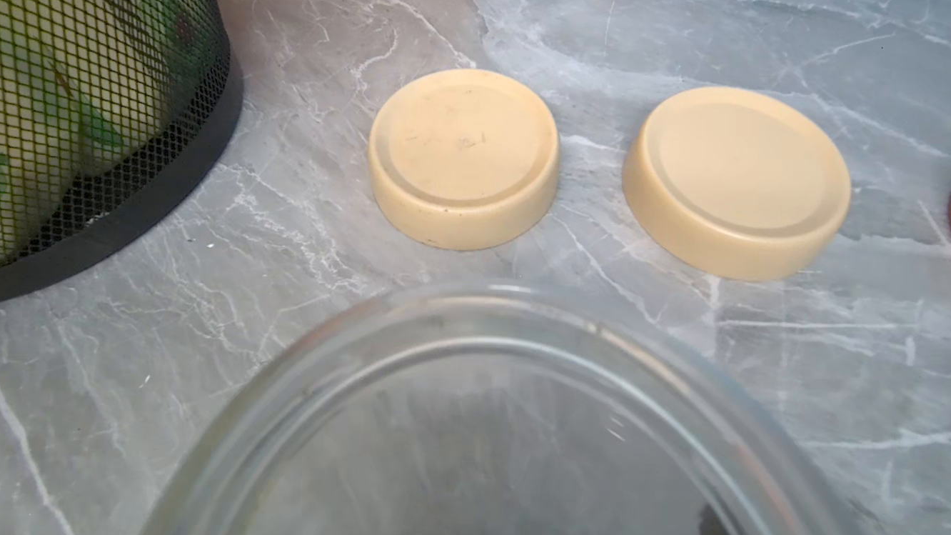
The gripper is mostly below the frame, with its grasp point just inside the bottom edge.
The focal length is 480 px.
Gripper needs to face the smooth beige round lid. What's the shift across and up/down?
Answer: Left by 0.2 inches / up by 1.0 inches
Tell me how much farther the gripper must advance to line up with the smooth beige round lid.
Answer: 5.1 inches
